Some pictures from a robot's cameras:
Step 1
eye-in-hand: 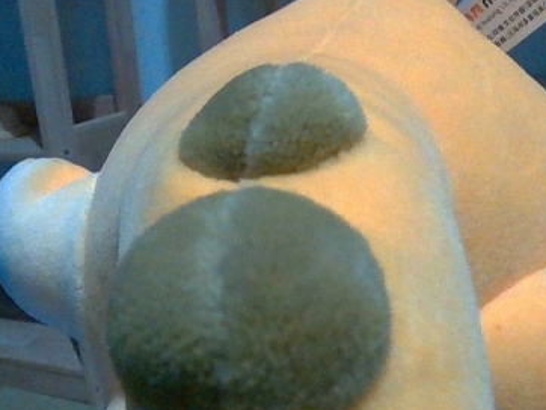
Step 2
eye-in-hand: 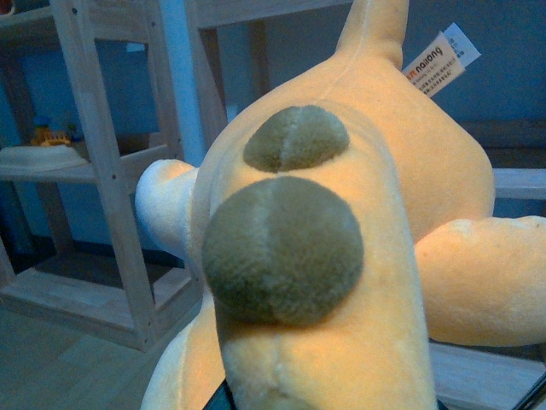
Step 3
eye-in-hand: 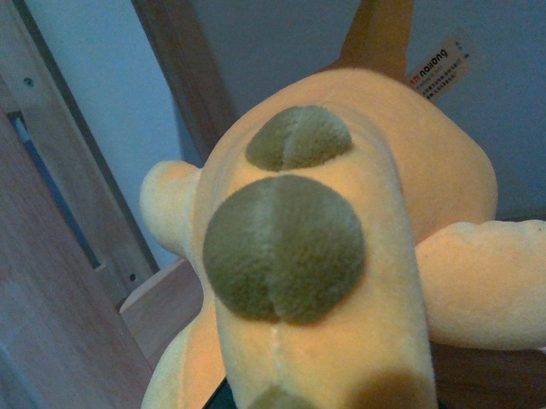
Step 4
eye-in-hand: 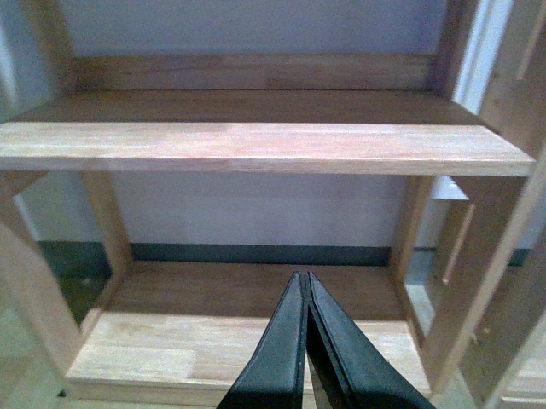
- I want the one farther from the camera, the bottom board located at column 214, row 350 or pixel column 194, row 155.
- the bottom board located at column 214, row 350
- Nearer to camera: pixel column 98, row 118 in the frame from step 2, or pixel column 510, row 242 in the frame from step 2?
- pixel column 510, row 242 in the frame from step 2
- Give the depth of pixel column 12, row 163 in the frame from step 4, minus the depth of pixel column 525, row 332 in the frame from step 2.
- 25.6 cm
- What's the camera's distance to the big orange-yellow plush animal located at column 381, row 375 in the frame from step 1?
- 6.3 cm
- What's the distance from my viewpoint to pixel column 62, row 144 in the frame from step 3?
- 49.6 cm
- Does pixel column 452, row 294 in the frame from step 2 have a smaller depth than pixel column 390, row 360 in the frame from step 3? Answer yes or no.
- no
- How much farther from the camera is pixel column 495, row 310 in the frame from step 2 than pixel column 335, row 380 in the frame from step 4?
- 3.9 cm
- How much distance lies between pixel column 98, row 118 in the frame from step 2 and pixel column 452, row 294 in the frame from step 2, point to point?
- 76.1 cm
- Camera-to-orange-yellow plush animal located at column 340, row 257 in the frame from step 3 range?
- 6.0 cm
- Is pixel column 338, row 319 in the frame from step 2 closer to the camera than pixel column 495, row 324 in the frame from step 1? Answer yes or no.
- yes
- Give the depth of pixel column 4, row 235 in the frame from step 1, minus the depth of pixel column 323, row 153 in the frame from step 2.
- 8.7 cm
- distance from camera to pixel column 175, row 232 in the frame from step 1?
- 6.2 cm
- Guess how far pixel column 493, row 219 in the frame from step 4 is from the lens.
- 38.8 cm
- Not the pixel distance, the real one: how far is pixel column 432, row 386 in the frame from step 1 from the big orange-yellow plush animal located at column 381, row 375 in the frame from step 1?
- 0.7 cm
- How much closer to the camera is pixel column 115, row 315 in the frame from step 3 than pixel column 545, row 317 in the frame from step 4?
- 19.4 cm
